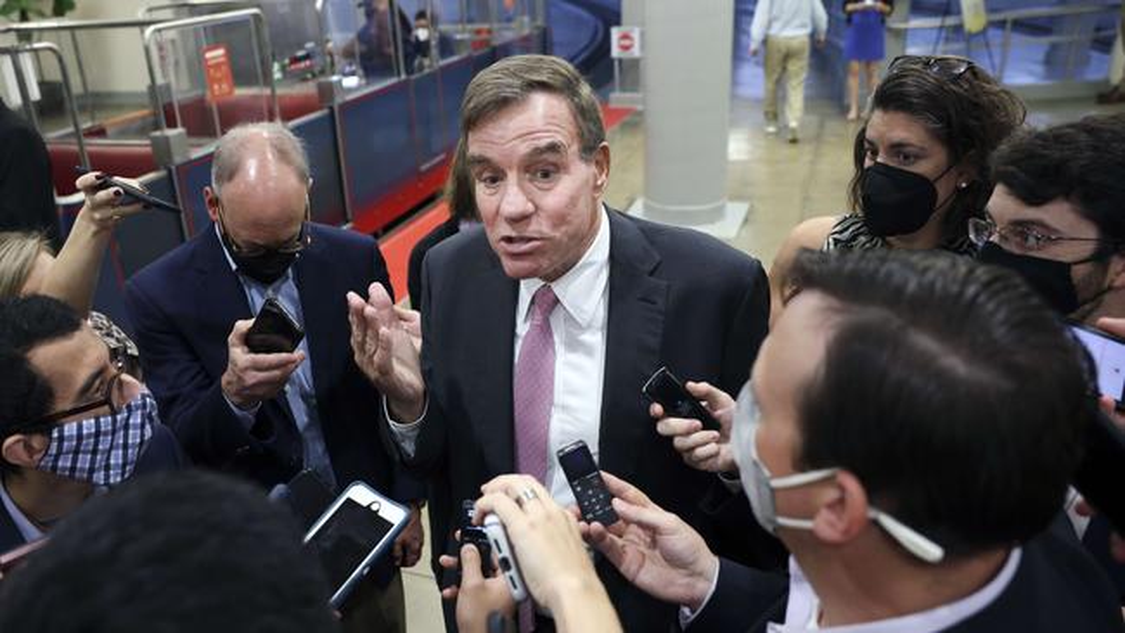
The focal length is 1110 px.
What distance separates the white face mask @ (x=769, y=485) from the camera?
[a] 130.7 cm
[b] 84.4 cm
[b]
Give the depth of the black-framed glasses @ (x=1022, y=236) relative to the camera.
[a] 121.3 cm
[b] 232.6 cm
[a]
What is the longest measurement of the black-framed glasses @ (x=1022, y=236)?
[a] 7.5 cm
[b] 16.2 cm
[b]
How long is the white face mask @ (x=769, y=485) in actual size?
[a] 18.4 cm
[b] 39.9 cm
[a]
